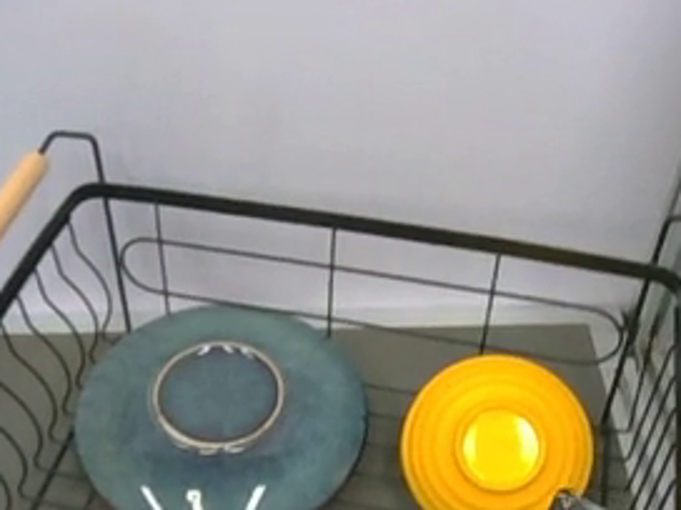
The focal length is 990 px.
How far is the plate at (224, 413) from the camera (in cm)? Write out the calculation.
Physical span ~ 20.6 cm
Edges: (78, 409), (361, 443)
Apparent span = sqrt((361 - 78)**2 + (443 - 409)**2) = 285 px
Distance from the camera = focal length * physical span / apparent span = 990 * 20.6 / 285 = 71.6 cm
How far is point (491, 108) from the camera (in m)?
0.70
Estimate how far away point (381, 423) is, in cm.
74.1
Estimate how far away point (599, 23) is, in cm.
65.2
